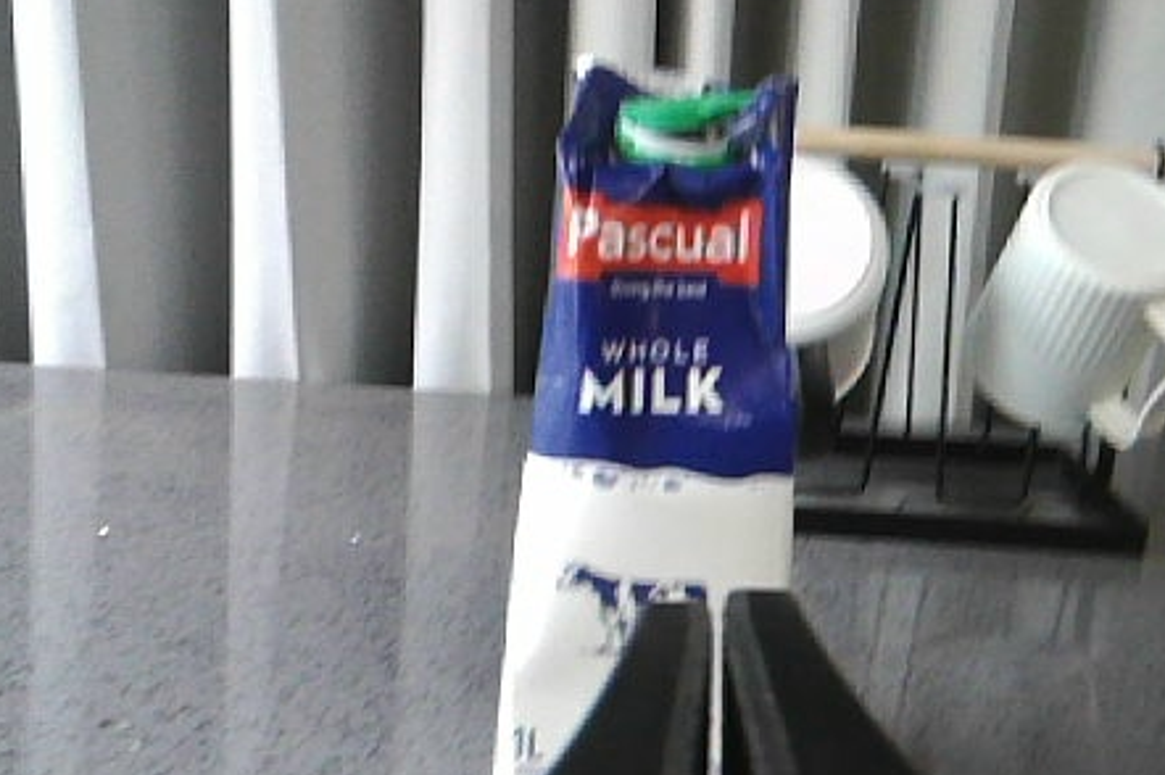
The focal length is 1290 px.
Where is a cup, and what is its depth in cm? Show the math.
Pixel: (1079, 304)
Endpoints: (1042, 430), (1163, 187)
Apparent span = √((1163 − 1042)² + (430 − 187)²) = 271 px
Physical span ≈ 12.3 cm
Distance from the camera = focal length × physical span ÷ apparent span = 1290 × 12.3 ÷ 271 = 58.5 cm
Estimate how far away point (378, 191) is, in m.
0.774
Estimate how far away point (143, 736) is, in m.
0.383
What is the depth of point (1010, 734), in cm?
42.8
